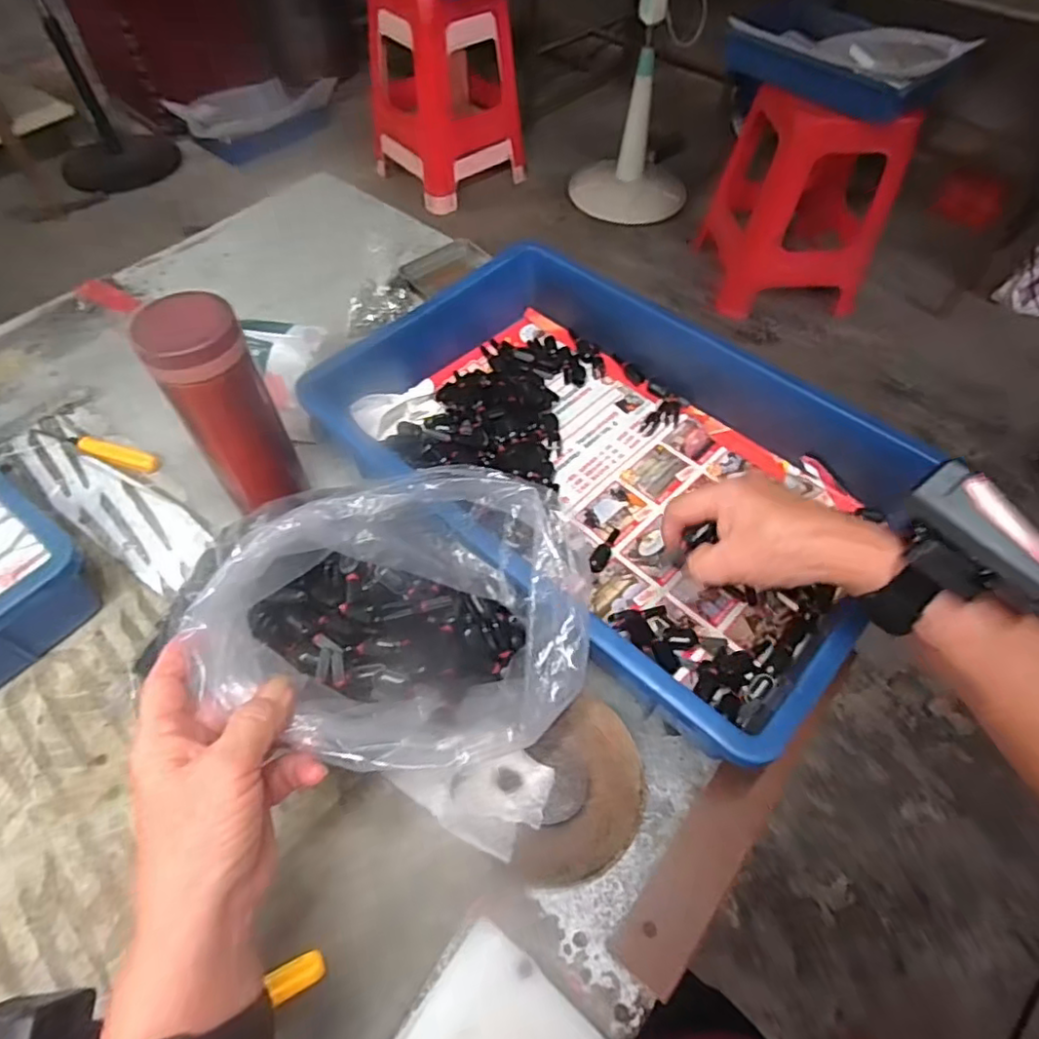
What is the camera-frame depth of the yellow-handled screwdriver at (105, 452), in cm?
54.2
